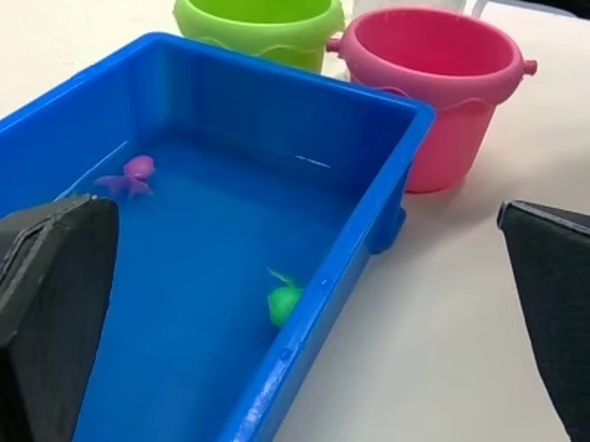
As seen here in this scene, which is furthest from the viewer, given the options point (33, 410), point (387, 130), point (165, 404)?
point (387, 130)

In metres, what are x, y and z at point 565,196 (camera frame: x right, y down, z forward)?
(0.176, -0.016, 0.376)

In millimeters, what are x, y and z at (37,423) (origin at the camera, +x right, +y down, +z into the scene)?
(-29, 23, 64)

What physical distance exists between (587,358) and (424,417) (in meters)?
0.186

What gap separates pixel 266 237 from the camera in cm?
31.7

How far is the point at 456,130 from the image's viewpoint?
34.1 cm

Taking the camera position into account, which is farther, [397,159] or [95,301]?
[397,159]

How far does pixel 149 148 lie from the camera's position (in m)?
0.373

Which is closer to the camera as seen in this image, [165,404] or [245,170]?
[165,404]

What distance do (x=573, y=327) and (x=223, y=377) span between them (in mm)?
189

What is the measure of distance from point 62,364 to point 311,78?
0.278 meters

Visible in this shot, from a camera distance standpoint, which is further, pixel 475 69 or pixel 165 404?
pixel 475 69

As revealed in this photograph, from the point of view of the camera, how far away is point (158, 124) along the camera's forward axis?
376 mm

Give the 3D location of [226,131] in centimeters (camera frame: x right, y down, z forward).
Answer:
(-4.3, -5.6, 36.4)

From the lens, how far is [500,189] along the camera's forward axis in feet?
1.249

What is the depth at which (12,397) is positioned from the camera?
60 millimetres

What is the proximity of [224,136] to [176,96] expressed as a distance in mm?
40

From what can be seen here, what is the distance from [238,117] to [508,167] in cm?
19.0

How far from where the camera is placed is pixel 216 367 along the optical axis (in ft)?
0.818

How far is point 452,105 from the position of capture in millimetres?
327

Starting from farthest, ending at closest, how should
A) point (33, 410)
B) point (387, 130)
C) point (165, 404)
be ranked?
point (387, 130), point (165, 404), point (33, 410)

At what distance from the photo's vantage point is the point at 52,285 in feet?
0.221

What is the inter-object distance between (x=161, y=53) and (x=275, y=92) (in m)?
0.081
